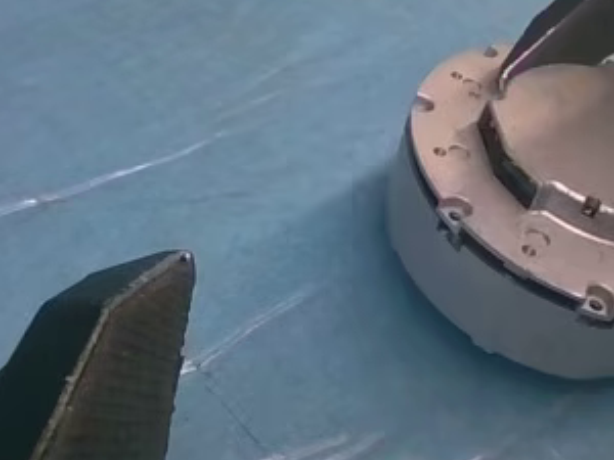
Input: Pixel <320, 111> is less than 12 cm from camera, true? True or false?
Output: false
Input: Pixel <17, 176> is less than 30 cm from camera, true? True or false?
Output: true
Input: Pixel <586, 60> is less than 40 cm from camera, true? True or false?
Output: true
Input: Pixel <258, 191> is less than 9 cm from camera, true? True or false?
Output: false
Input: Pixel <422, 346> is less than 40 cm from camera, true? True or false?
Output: true
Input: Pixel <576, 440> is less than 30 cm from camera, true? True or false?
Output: true
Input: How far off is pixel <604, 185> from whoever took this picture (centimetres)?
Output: around 17.5 cm
